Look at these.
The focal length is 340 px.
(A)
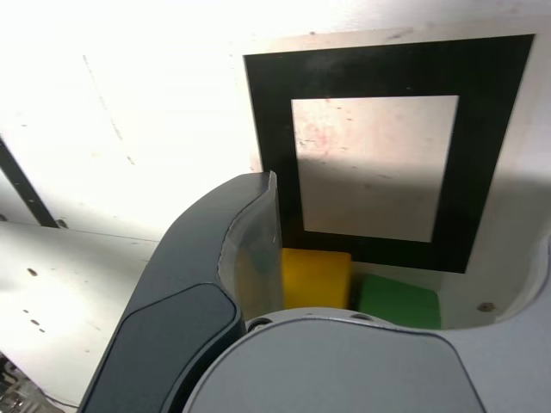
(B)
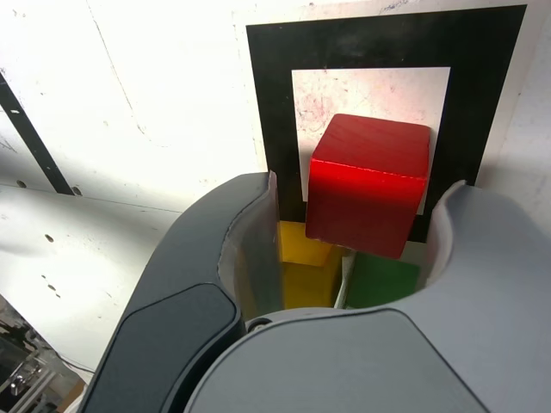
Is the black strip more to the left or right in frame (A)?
Right
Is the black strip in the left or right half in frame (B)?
Left
